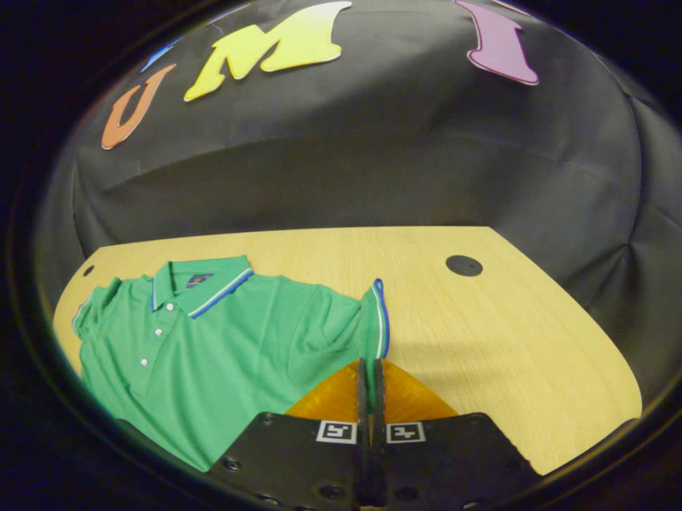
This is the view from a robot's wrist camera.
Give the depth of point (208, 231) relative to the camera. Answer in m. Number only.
0.439
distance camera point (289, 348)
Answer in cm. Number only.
17.6
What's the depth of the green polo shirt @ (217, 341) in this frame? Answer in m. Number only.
0.178
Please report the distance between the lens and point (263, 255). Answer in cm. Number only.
33.4
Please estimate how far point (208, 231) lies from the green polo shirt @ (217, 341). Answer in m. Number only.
0.348
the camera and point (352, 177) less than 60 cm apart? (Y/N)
Y
